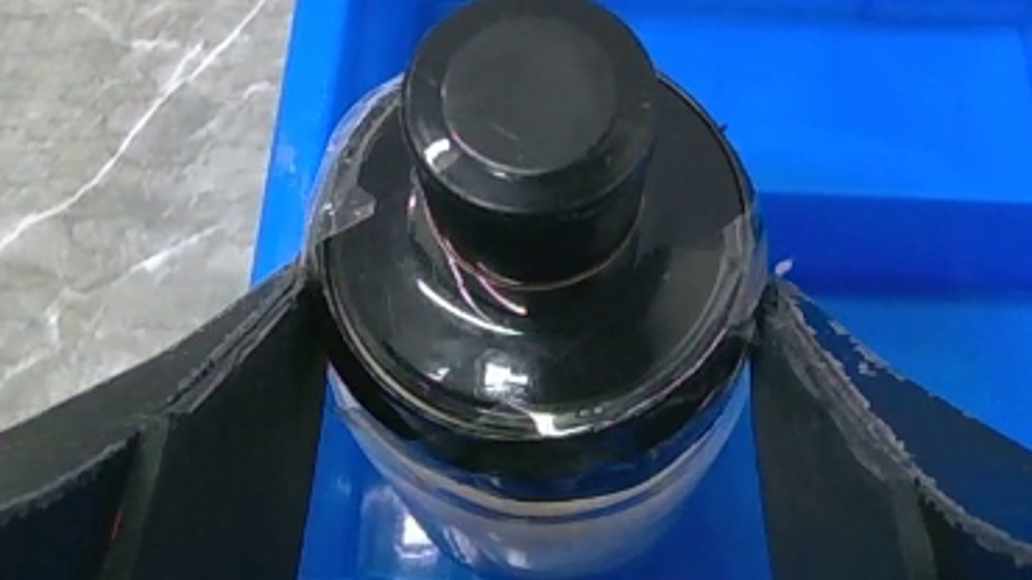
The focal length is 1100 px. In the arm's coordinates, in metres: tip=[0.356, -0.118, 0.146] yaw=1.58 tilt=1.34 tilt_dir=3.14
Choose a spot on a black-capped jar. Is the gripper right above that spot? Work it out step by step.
Black-capped jar: at (534, 232)
Going straight down, the gripper lands at: (546, 298)
Error right in the picture ≈ -0.002 m
Error up in the picture ≈ -0.009 m (measured in the arm's xy plane; from this camera angle, the point appears above the landing spot)
Picture right, in the arm's axes = (cos(yaw), sin(yaw)) = (cos(1.58), sin(1.58)) = (-0.009, 1.000)
Picture up, in the arm's axes = (-sin(yaw), cos(yaw)) = (-1.000, -0.009)
Move = error right · picture right + error up · picture up = -0.002 · (-0.009, 1.000) + (-0.009) · (-1.000, -0.009) = (0.009, -0.002) m
Goal = tip + move = (0.356, -0.118) + (0.009, -0.002) = (0.365, -0.120) m
Length of the move = √(0.009² + (-0.002)²) = 0.009 m
Lined up (within 0.02 m)? 0.009 < 0.02, so yes
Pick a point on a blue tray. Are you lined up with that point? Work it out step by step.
Blue tray: at (958, 23)
Going straight down, the gripper lands at: (546, 298)
Error right in the picture ≈ 0.118 m
Error up in the picture ≈ 0.130 m
Picture right, in the arm's axes = (cos(yaw), sin(yaw)) = (cos(1.58), sin(1.58)) = (-0.009, 1.000)
Picture up, in the arm's axes = (-sin(yaw), cos(yaw)) = (-1.000, -0.009)
Move = error right · picture right + error up · picture up = 0.118 · (-0.009, 1.000) + 0.130 · (-1.000, -0.009) = (-0.131, 0.117) m
Goal = tip + move = (0.356, -0.118) + (-0.131, 0.117) = (0.225, -0.001) m
Length of the move = √((-0.131)² + 0.117²) = 0.176 m
Lined up (within 0.02 m)? 0.176 ≥ 0.02, so no
